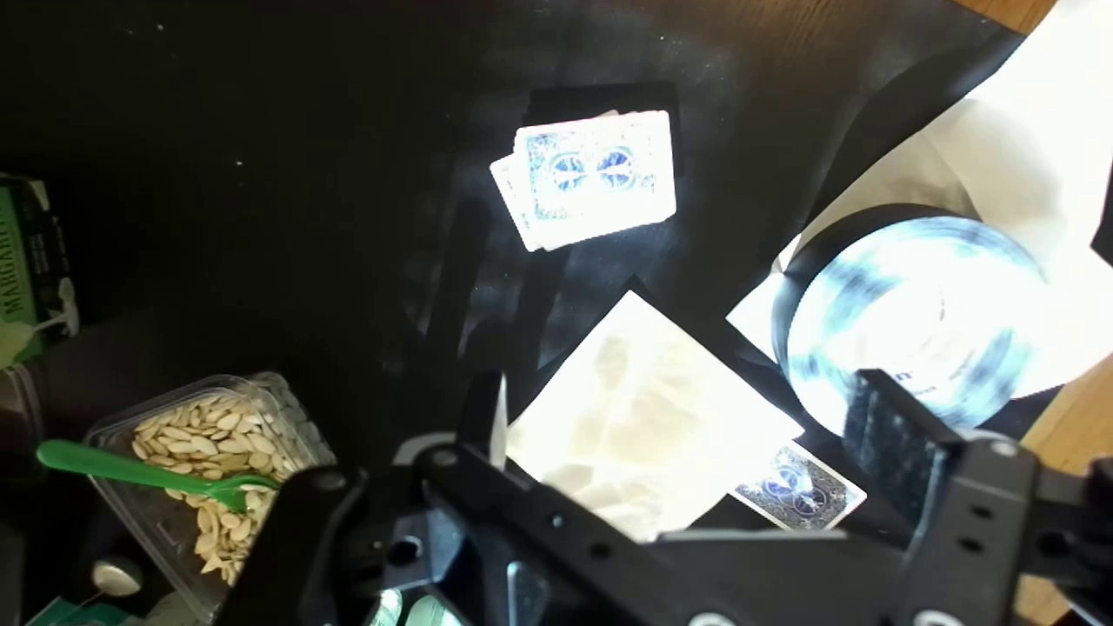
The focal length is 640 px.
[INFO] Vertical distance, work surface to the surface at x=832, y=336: 2 inches.
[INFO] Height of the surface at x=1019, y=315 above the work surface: 2 inches.
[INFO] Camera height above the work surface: 17 inches.
